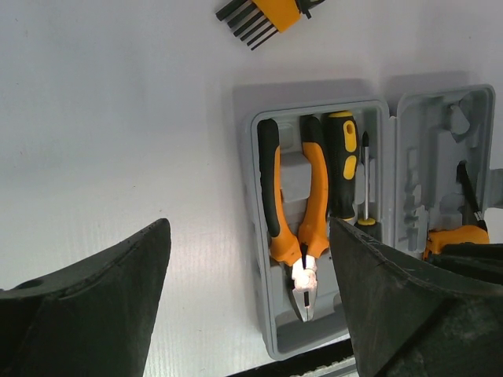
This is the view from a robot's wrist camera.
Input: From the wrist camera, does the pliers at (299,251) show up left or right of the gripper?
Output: Easy: right.
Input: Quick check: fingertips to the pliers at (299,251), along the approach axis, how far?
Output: Close to 0.031 m.
